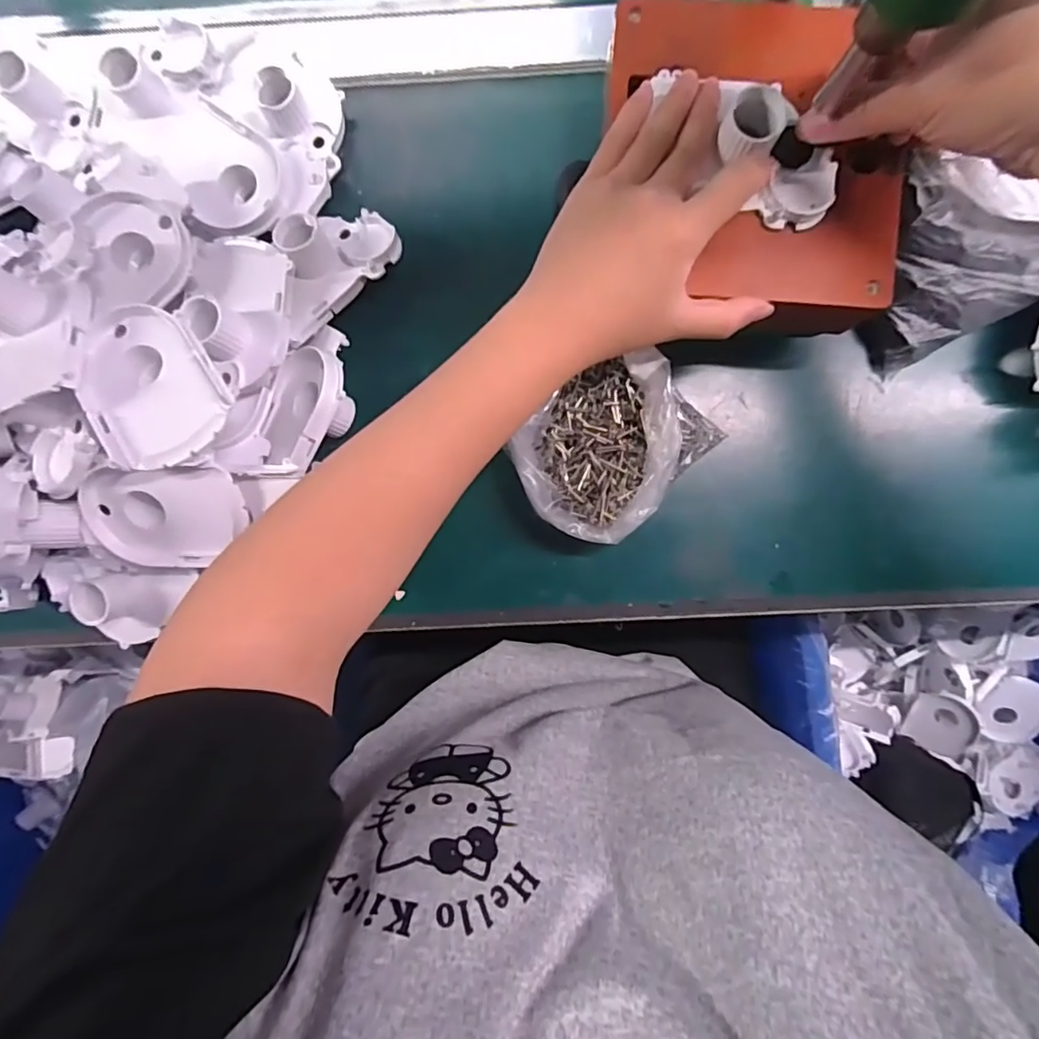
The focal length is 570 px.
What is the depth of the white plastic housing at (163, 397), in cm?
29.7
